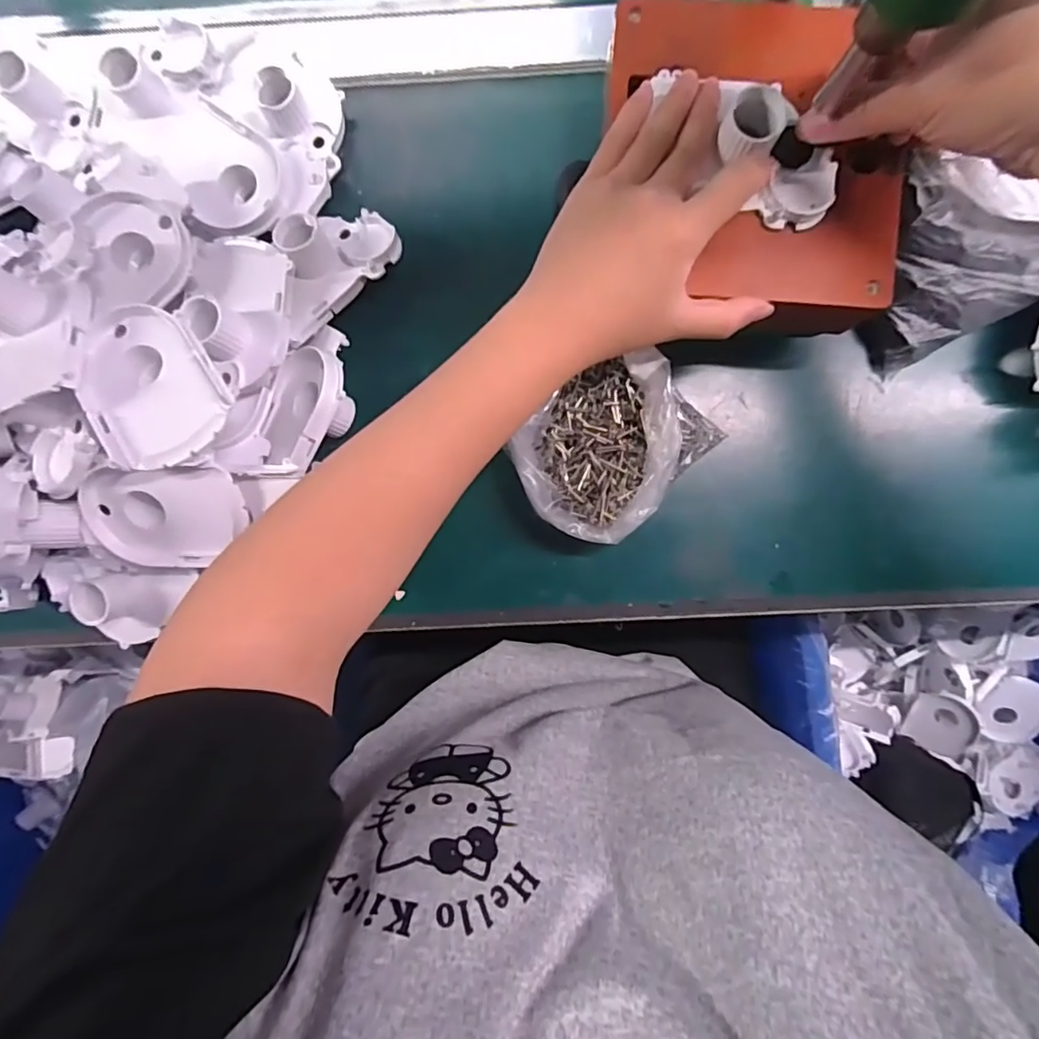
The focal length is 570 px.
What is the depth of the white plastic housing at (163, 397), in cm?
29.7
